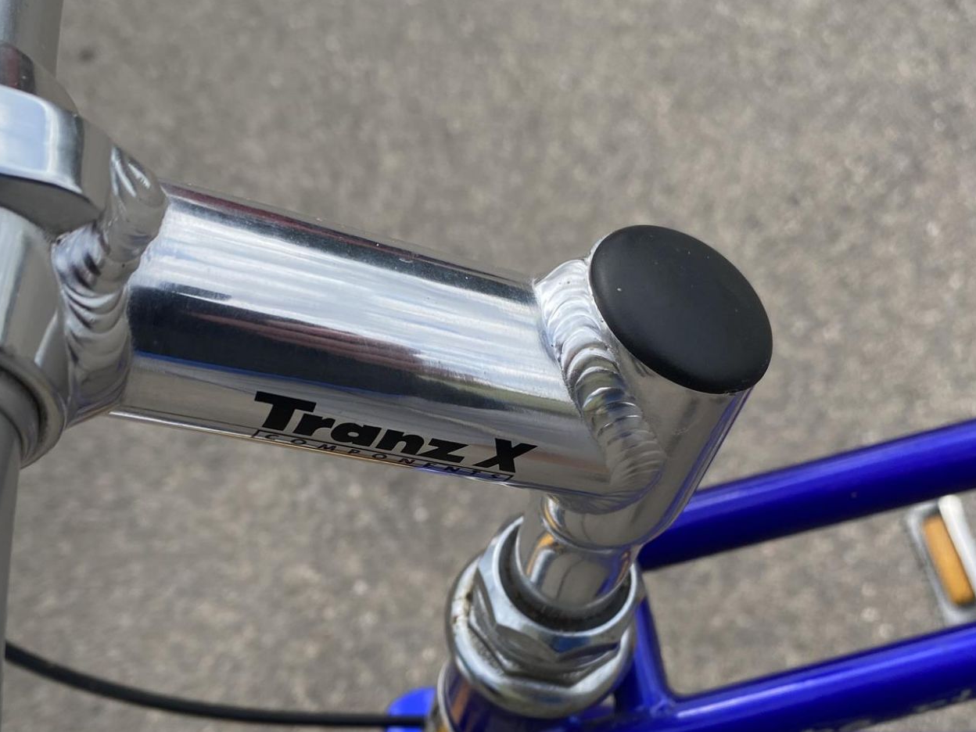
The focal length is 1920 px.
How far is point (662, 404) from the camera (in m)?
0.32
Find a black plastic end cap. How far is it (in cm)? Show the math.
Position in the image: (681, 308)
Opposite edges: (600, 242), (764, 375)
Size in pixels = sqrt((764 - 600)^2 + (375 - 242)^2) = 211 px
Real size ≈ 3.5 cm
Depth = focal length * real size / size in pixels = 1920 * 3.5 / 211 = 31.8 cm
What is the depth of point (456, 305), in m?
0.31
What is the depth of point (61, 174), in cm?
26.6
